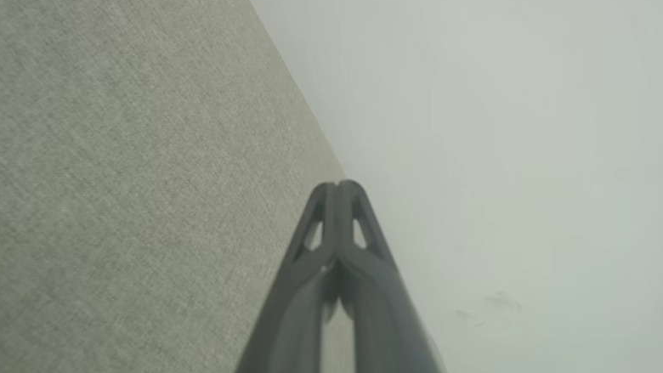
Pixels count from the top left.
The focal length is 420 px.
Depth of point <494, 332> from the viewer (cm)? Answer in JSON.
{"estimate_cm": 98.2}
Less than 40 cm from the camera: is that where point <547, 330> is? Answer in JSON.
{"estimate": false}
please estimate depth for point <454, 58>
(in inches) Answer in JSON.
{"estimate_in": 22.4}
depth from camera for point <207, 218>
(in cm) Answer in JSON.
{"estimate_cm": 23.2}
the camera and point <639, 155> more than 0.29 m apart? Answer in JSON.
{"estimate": true}
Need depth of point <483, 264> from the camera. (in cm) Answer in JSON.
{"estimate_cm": 83.5}
